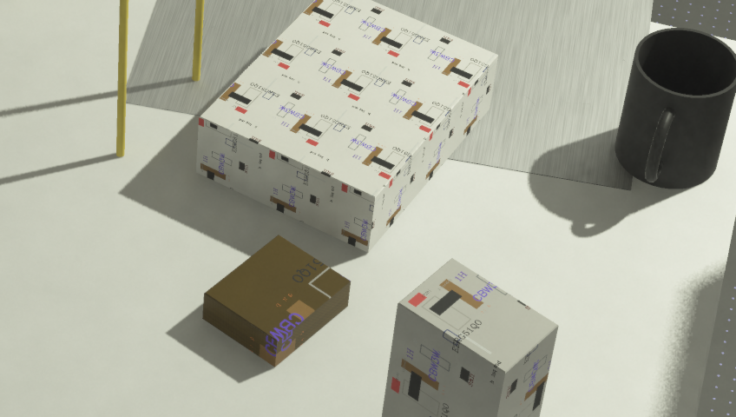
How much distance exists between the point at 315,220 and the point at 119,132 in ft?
0.58

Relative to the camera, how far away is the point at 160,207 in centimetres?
194.9

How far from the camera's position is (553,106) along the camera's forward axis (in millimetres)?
2080

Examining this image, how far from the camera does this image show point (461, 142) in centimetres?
203.6

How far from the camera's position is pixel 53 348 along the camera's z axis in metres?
1.83

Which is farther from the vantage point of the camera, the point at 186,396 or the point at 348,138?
the point at 348,138

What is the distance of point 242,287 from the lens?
185.2 centimetres

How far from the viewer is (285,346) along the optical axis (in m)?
1.83

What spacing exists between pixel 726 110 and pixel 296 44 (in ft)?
1.18

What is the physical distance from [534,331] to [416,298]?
86 mm

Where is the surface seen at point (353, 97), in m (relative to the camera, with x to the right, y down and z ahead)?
(-0.012, -0.090, 1.971)

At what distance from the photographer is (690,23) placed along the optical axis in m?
3.50

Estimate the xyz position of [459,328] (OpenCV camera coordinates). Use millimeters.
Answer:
(63, 83, 1671)

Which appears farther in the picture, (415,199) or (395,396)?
(415,199)

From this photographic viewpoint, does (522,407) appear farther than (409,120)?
No

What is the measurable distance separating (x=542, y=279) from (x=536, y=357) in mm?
254

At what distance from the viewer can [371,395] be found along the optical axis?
1824 mm
